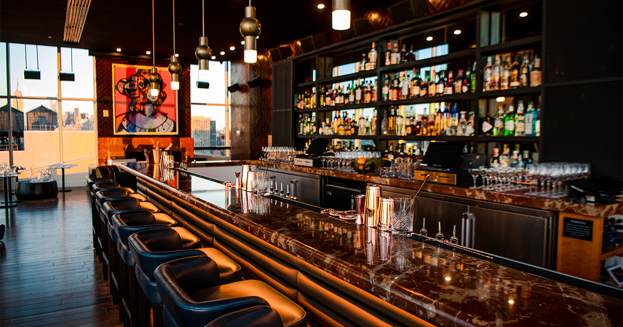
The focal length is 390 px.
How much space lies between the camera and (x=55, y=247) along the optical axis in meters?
5.06

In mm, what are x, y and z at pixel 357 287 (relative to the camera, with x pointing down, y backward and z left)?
(482, -1505, -181)

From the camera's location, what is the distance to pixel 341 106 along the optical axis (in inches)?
237

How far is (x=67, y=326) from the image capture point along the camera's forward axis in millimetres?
2955

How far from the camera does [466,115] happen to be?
14.9ft

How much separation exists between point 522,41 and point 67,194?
33.5ft

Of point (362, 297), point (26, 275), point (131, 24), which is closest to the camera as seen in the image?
point (362, 297)

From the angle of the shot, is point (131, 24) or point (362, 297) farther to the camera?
point (131, 24)

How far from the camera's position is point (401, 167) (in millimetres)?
4512

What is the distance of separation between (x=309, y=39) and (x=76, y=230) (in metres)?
4.85

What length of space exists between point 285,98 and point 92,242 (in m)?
4.00

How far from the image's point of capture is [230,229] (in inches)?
107

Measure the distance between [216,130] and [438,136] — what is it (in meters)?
9.63

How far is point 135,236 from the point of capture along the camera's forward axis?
185 cm

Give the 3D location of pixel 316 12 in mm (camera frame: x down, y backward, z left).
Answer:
(-2640, -6762, -86)

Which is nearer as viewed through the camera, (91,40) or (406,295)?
(406,295)

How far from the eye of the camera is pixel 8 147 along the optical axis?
10.5 metres

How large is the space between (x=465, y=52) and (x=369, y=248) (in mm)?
3400

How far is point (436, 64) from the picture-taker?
4.76 m

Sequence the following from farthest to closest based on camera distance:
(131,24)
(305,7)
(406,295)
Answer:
(131,24) > (305,7) > (406,295)

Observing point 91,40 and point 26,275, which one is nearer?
point 26,275

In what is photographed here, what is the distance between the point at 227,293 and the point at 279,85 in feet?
20.3

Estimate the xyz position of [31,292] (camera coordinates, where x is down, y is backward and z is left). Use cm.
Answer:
(120, -360, 261)
